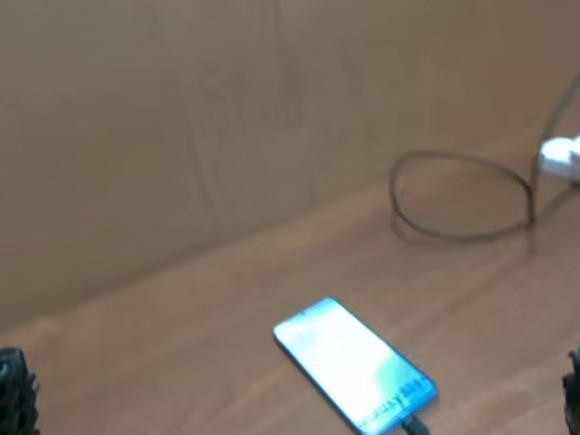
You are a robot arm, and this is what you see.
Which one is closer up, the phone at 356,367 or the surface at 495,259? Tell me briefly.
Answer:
The phone at 356,367, by the look of it.
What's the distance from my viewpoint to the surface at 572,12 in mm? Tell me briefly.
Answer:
Roughly 804 mm.
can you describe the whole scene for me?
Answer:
a phone with a bright screen is lying on a brown surface in front of a plain brownish wall, with a dark plug at its lower end. further back on the right, a dark cable curls into a loop near a white object at the edge of the view. dark gripper tips poke in at the lower left and right edges, and the picture is a bit blurry.
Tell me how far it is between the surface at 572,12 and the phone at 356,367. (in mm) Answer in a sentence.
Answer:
I'd say 683 mm.
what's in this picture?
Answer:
a phone with its screen lit up lies on a brown wooden-looking surface with a cable plugged into it, and there's a looped dark cord and a white object off to the right.
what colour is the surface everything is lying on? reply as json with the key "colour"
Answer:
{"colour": "brown"}
